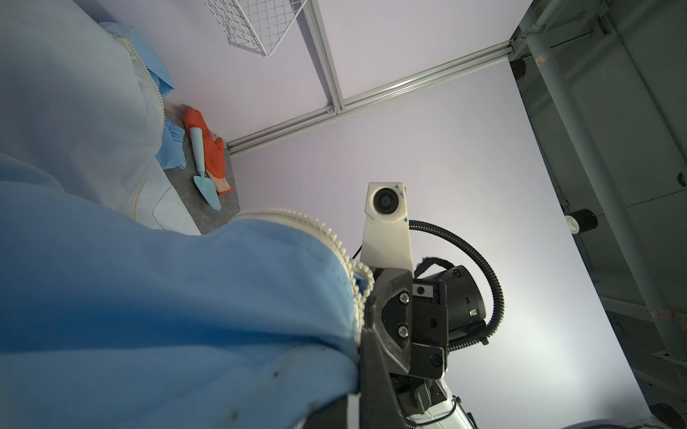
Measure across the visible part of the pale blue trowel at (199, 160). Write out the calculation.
Real size: about 18.2 cm
Edges: (191, 128), (210, 205)
Apparent size = sqrt((210 - 191)^2 + (205 - 128)^2) = 79 px
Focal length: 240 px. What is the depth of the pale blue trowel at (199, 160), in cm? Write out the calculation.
Depth = focal length * real size / apparent size = 240 * 18.2 / 79 = 55.3 cm
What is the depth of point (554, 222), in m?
0.692
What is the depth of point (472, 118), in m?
0.741
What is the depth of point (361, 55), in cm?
61.4
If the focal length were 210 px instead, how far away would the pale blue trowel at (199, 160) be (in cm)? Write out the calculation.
Depth = focal length * real size / apparent size = 210 * 18.2 / 79 = 48.4 cm
